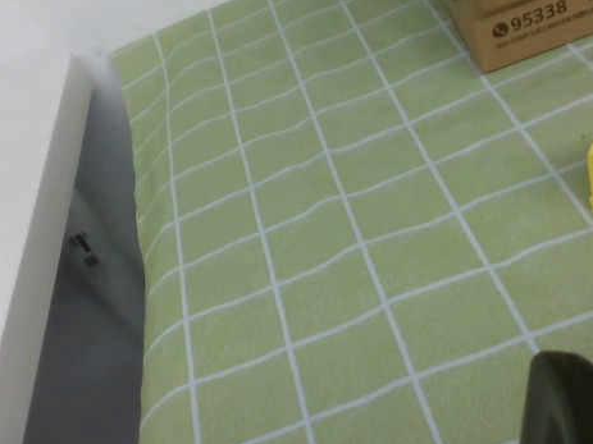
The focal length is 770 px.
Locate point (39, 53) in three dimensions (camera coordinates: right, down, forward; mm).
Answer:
(-215, -142, 644)

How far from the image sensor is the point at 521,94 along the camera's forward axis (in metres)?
0.424

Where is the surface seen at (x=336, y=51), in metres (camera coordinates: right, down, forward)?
(0.027, -0.115, 0.522)

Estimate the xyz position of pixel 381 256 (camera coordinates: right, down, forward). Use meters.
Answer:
(0.041, 0.017, 0.376)

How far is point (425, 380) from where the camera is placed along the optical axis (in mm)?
321

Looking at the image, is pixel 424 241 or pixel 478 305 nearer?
pixel 478 305

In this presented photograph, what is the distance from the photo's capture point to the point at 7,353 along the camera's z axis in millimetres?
416

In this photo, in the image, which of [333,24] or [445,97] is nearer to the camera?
[445,97]

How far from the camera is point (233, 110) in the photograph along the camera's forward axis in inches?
20.30

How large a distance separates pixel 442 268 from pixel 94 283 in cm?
44.3

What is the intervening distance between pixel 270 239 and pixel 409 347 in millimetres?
110

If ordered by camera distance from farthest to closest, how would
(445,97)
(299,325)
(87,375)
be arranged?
(87,375), (445,97), (299,325)

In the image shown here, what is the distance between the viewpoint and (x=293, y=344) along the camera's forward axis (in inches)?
14.10

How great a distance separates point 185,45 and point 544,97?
0.303 m

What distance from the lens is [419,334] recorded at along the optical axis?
1.106 ft

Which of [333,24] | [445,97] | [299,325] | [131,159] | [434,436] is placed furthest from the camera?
[131,159]

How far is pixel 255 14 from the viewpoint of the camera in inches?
23.65

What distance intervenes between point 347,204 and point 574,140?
11.7cm

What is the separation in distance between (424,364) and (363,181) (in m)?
0.125

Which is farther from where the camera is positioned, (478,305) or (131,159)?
(131,159)

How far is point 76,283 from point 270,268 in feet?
1.218

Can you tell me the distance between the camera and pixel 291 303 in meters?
0.376

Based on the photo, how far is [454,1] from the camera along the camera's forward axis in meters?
0.430
